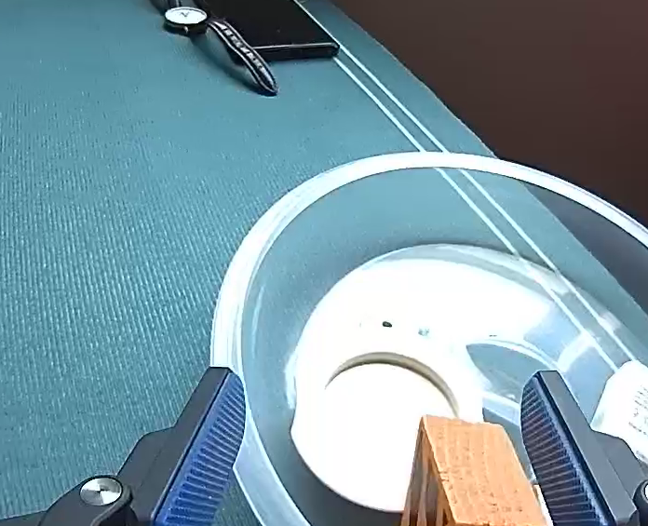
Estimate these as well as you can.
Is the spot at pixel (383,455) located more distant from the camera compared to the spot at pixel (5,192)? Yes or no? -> No
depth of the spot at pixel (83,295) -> ~211 millimetres
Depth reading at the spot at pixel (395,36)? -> ~556 millimetres
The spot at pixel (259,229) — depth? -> ~206 millimetres
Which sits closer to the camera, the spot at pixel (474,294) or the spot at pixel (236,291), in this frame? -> The spot at pixel (236,291)
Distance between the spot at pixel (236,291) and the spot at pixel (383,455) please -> ~69 millimetres
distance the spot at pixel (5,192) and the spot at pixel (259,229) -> ~133 millimetres
